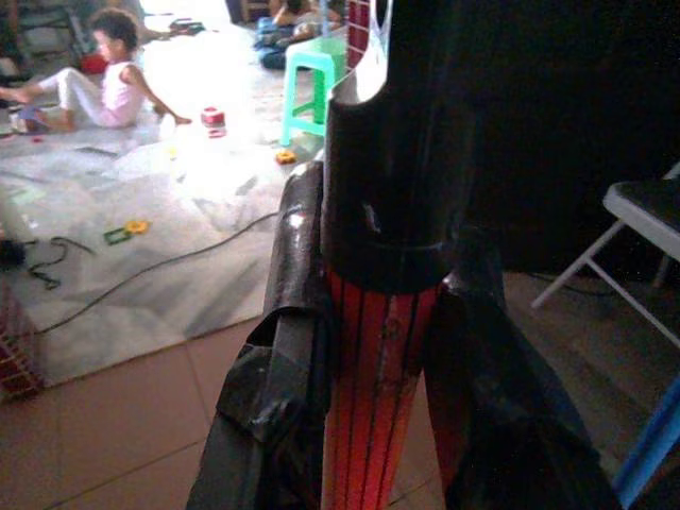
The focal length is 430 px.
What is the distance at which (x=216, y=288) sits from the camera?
3.908 feet

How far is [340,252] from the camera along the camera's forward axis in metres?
0.070

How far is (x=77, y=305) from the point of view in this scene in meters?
1.125

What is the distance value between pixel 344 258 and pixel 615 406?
1.107 m

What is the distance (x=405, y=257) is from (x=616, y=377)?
3.826 ft

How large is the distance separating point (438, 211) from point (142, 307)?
120.1cm

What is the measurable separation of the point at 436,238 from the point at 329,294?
22 mm

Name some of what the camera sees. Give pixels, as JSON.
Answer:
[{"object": "green stool", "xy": [319, 80]}]

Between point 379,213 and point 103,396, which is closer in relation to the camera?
point 379,213

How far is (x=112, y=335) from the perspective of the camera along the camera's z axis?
1053 millimetres

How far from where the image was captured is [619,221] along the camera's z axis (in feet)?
3.379

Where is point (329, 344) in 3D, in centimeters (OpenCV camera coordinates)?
(-0.3, 1.6, 7.6)

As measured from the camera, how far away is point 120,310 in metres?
1.117

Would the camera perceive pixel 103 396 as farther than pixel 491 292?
Yes

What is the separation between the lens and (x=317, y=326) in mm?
71

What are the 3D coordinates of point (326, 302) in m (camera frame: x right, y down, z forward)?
(-0.003, 0.008, 0.075)

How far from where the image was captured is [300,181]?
0.095 m

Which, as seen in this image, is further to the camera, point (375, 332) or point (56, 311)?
point (56, 311)
